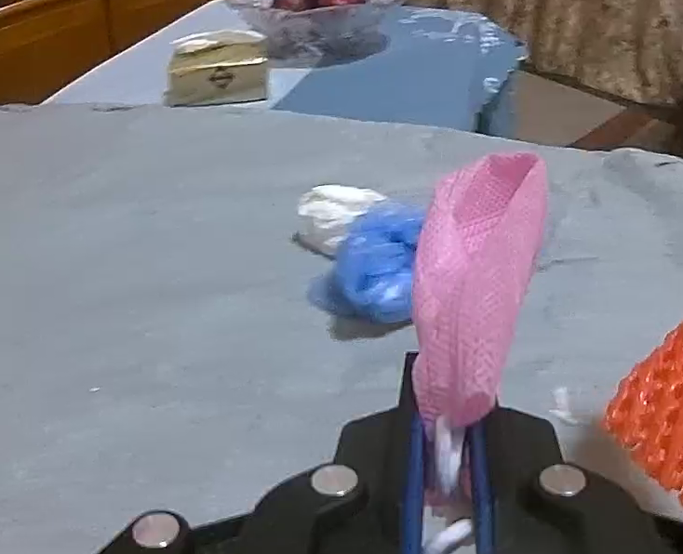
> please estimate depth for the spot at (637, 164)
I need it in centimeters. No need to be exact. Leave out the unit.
48
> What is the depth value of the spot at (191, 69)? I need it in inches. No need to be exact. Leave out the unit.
24
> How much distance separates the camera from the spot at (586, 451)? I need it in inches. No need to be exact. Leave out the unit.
11
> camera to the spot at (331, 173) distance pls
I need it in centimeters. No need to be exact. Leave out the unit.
50
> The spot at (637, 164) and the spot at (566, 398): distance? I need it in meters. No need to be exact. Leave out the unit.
0.29
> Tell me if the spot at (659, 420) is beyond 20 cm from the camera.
Nope
